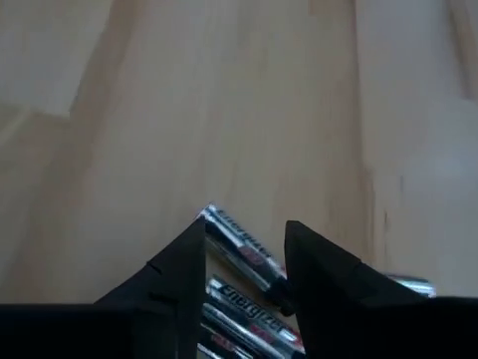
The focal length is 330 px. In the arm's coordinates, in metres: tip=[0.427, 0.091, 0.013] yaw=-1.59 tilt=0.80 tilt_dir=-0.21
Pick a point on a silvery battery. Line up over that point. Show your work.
Silvery battery: at (237, 242)
Going straight down, the gripper lands at: (229, 245)
Gap right in the image ≈ 0.003 m
Gap up in the image ≈ 0.001 m
Image right, in the arm's axes = (cos(yaw), sin(yaw)) = (cos(-1.59), sin(-1.59)) = (-0.019, -1.000)
Image up, in the arm's axes = (-sin(yaw), cos(yaw)) = (1.000, -0.019)
Move = gap right * image right + gap up * image up = 0.003 * (-0.019, -1.000) + 0.001 * (1.000, -0.019) = (0.001, -0.003) m
Goal = tip + move = (0.427, 0.091) + (0.001, -0.003) = (0.428, 0.088) m
Distance to move = sqrt(0.001^2 + (-0.003)^2) = 0.003 m
Lined up to begin with (within 0.02 m)? 0.003 < 0.02, so yes
